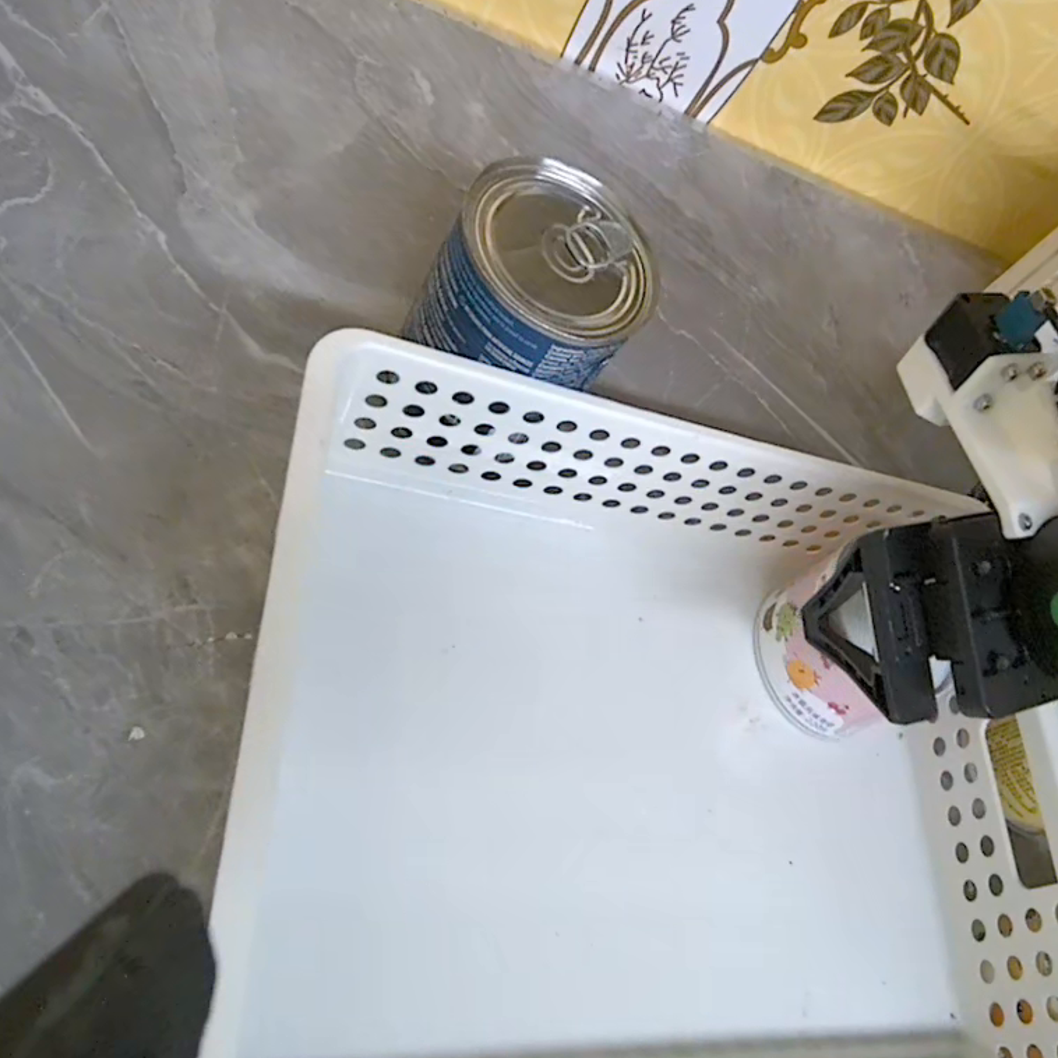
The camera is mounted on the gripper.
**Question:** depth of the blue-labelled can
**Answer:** 14.0 inches

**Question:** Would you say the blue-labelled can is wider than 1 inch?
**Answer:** yes

